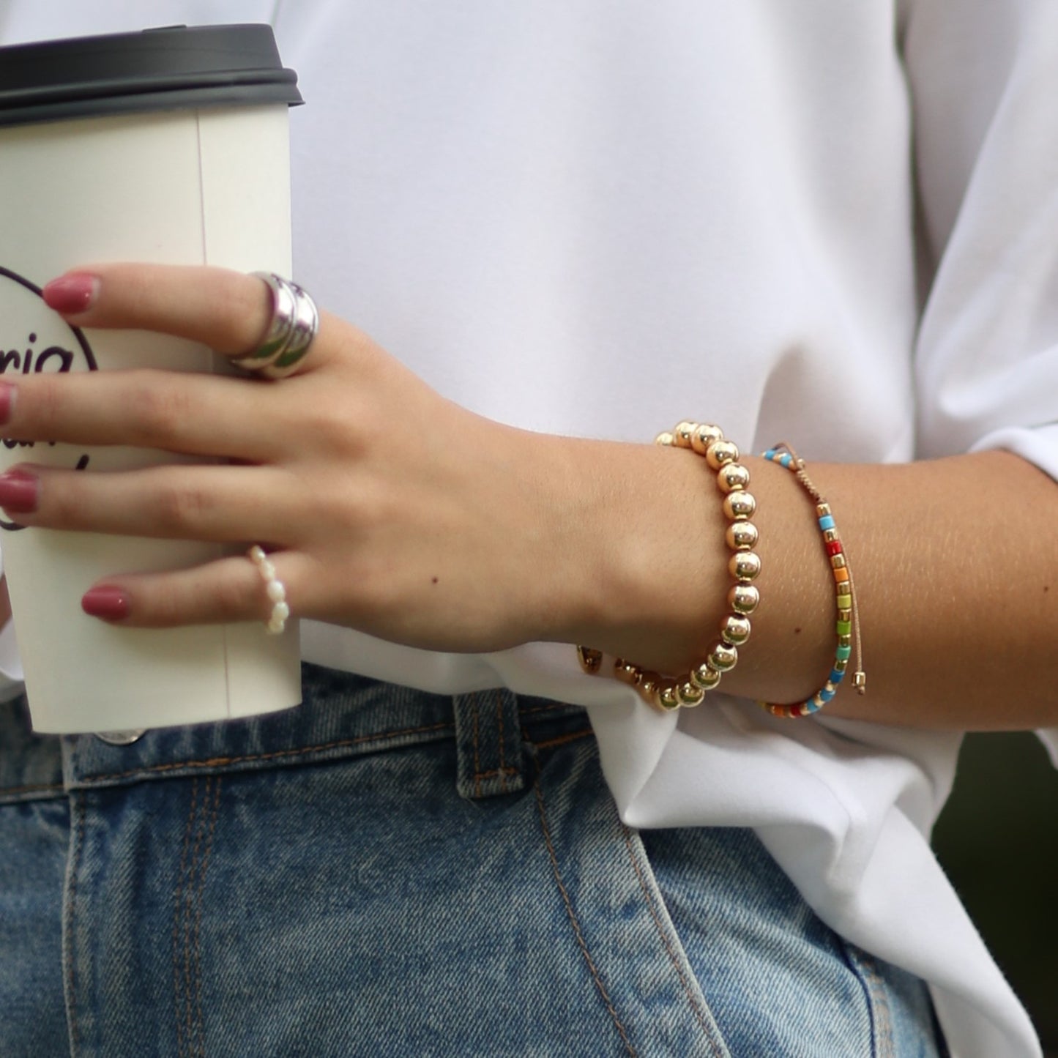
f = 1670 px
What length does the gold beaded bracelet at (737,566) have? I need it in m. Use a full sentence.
In real life, the gold beaded bracelet at (737,566) is about 0.068 m long.

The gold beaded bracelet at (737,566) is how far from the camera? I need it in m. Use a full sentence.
The gold beaded bracelet at (737,566) sits 0.414 m from the camera.

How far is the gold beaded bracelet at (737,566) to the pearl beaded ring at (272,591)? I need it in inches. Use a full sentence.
As the crow flies, the gold beaded bracelet at (737,566) to the pearl beaded ring at (272,591) is 4.7 in.

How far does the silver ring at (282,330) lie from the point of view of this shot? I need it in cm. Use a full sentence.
Seen from the camera, the silver ring at (282,330) lies at a depth of 34.8 cm.

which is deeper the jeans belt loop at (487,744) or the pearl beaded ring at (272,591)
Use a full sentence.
Of the jeans belt loop at (487,744) and the pearl beaded ring at (272,591), the one farther from the camera is the jeans belt loop.

